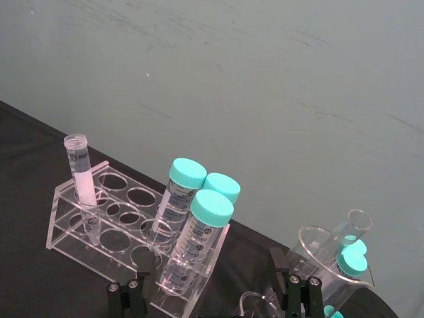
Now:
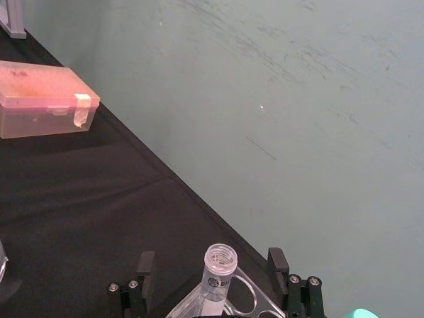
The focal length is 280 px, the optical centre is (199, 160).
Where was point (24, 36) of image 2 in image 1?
out of view
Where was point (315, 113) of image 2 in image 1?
[191, 70]
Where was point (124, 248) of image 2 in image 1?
[25, 192]
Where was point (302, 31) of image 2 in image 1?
[162, 1]
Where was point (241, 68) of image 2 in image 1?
[120, 43]
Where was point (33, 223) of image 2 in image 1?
out of view
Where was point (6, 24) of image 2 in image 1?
out of view
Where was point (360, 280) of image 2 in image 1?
[259, 198]
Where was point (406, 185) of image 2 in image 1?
[269, 112]
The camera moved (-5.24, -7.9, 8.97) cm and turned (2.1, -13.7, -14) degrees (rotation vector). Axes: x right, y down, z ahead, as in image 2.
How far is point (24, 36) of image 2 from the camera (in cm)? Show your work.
Match in image 1: out of view, so can't triangulate
Depth ≈ 50.7 cm
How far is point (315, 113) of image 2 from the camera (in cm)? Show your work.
Match in image 1: (191, 70)
Lens distortion: small
With the camera's turn undone = (191, 70) rotated by (-2.1, 13.7, 14) degrees = (279, 88)
Disparity in x = 279 − 315 = -36 px
Pixels from centre = 279 − 199 = 80 px
Depth = (focal length × move right − pixels from centre × move ahead) ÷ disparity = (280 × (-5.24) − 80 × 8.97) ÷ (-36) = (-1467.2 − 717.6) ÷ (-36) = -2184.8 ÷ (-36) = 60.7 cm
